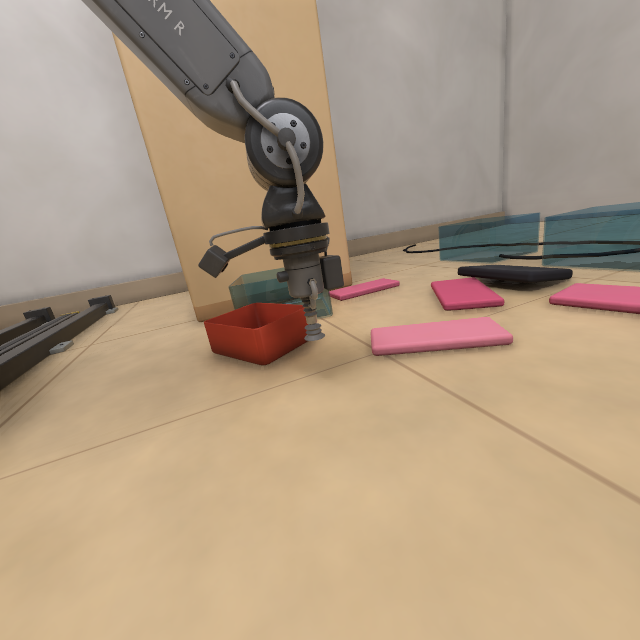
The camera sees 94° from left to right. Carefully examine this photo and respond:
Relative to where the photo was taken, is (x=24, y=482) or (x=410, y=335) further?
(x=410, y=335)

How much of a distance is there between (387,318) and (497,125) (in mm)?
2052

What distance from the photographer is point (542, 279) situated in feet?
1.87

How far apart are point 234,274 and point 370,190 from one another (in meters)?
1.19

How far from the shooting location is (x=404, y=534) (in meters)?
0.18

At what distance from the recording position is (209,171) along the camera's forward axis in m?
0.69

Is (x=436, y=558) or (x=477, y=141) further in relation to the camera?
(x=477, y=141)

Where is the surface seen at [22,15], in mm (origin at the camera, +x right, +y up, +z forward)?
(-1032, 1057, 1026)

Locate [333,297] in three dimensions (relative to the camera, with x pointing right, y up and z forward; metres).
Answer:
(0.035, 0.059, 0.772)

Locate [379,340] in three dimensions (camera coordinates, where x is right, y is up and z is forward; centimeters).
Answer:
(8.5, -2.9, 42.3)

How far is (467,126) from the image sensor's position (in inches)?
70.43

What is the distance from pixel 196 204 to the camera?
69.2cm

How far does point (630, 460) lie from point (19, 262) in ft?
5.67

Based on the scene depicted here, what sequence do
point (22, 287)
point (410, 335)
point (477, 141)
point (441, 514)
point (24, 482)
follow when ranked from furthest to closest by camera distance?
point (477, 141) > point (22, 287) > point (410, 335) > point (24, 482) > point (441, 514)

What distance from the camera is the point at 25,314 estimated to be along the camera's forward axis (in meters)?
1.06

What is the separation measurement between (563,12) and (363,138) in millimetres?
1158

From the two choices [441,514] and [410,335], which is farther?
[410,335]

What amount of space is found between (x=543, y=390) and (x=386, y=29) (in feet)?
6.40

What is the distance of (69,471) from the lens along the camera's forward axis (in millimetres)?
282

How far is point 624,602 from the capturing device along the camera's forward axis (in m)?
0.13

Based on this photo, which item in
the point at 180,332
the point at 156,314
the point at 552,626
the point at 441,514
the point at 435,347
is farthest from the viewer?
the point at 156,314

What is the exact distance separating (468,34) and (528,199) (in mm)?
991

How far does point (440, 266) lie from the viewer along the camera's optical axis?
96.6 centimetres
